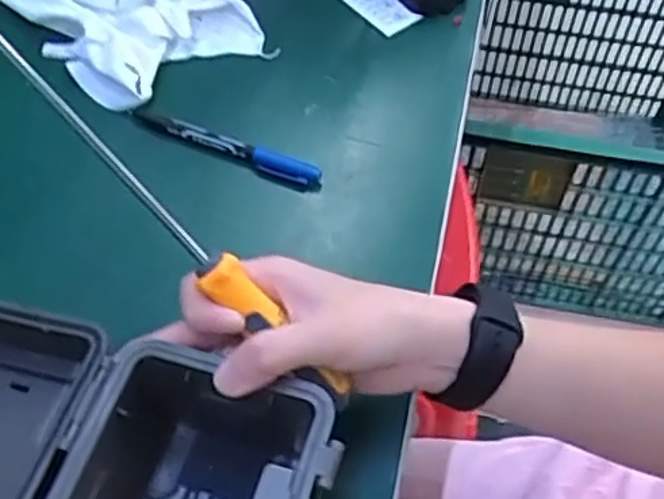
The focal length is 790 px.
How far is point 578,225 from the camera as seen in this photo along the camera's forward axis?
1.042m

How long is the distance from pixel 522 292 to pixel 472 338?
0.858 m

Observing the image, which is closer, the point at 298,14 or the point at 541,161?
the point at 298,14

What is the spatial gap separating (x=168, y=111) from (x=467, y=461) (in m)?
0.322

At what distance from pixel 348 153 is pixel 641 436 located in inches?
9.63

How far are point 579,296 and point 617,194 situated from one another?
26.9 centimetres

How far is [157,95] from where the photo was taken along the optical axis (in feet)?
1.759

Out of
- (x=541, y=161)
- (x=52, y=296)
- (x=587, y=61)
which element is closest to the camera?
(x=52, y=296)

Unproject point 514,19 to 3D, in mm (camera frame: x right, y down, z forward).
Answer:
(283, -357, 1207)

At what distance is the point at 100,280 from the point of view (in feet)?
2.209

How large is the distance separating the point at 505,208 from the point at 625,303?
0.933 feet

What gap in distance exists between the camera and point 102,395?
1.141 ft

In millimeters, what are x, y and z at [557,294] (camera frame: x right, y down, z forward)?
(345, 68, 1197)

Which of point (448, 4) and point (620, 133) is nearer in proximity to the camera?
point (448, 4)

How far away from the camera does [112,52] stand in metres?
0.524

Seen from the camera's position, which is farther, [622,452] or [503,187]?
[503,187]

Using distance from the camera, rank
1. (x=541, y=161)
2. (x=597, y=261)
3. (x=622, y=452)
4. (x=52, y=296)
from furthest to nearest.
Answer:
1. (x=597, y=261)
2. (x=541, y=161)
3. (x=52, y=296)
4. (x=622, y=452)

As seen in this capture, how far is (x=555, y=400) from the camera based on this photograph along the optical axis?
1.345 ft

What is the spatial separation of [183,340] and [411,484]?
0.908 ft

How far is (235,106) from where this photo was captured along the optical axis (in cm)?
52.4

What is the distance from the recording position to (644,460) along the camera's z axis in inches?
16.60

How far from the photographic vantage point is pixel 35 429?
0.373 meters

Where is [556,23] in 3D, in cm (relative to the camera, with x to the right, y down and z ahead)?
(34.8, -35.0, 120.3)
